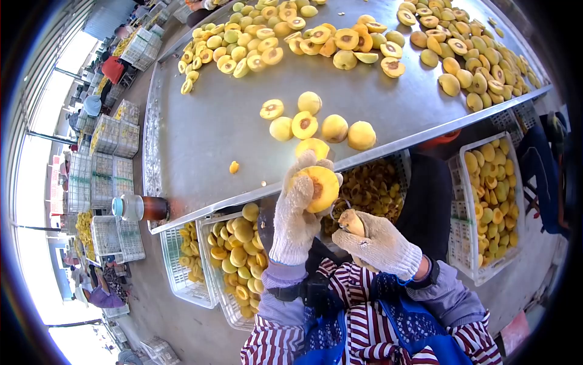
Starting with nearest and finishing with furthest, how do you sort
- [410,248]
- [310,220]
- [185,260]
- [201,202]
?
1. [410,248]
2. [310,220]
3. [201,202]
4. [185,260]

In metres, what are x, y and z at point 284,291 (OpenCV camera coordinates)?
(-0.010, 0.181, 0.265)

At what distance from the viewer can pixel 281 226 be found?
25.2cm

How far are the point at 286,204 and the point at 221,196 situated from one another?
362 millimetres

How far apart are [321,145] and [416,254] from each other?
0.976ft

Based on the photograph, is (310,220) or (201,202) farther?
(201,202)

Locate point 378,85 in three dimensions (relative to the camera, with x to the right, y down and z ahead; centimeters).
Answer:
(23.8, -25.5, 41.9)

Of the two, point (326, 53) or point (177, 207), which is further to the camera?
point (177, 207)

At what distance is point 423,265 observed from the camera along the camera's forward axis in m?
0.20

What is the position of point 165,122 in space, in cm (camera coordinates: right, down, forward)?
(-60.1, -27.6, 72.4)

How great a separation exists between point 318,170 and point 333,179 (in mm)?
25

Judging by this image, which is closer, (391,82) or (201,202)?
(391,82)

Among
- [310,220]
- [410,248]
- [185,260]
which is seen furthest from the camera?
[185,260]

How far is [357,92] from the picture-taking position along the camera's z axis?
0.44 m

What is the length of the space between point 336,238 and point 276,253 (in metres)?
0.10

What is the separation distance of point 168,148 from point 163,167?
0.09 m

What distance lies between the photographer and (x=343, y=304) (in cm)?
30.2

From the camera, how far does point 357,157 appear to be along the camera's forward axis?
1.246ft

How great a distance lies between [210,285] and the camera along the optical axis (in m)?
0.69

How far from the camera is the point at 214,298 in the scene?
68.6 cm

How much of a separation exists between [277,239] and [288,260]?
0.129 ft

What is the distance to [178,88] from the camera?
0.72 metres

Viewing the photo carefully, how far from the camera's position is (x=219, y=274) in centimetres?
71.3
